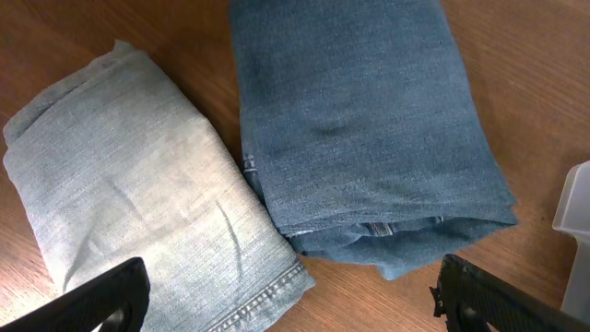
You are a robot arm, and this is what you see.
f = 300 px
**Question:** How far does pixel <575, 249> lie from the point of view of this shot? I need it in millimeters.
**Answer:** 254 millimeters.

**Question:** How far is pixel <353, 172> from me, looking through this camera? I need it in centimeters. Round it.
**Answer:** 21 centimeters.

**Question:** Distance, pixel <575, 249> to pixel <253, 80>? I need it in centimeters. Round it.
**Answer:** 31 centimeters.

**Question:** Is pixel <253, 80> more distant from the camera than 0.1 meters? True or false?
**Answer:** True.

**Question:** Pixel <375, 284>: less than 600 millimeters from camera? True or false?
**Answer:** True.

